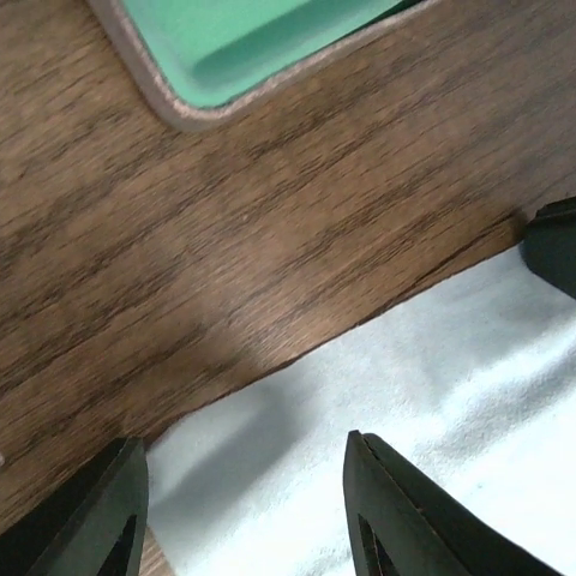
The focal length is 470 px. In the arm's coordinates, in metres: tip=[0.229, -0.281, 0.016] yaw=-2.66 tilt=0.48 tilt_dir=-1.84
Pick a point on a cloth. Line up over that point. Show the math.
Cloth: pixel (480, 377)
Where the gripper would land: (231, 444)
Gap right in the image ≈ 0.070 m
Gap up in the image ≈ 0.009 m
Image right, in the arm's axes = (cos(yaw), sin(yaw)) = (cos(-2.66), sin(-2.66)) = (-0.886, -0.463)
Image up, in the arm's axes = (-sin(yaw), cos(yaw)) = (0.463, -0.886)
Move = gap right × image right + gap up × image up = 0.070 × (-0.886, -0.463) + 0.009 × (0.463, -0.886) = (-0.058, -0.040) m
Goal = tip + move = (0.229, -0.281) + (-0.058, -0.040) = (0.171, -0.321) m
Length of the move = √((-0.058)² + (-0.040)²) = 0.070 m
Lined up before moving (within 0.02 m)? 0.070 ≥ 0.02, so no
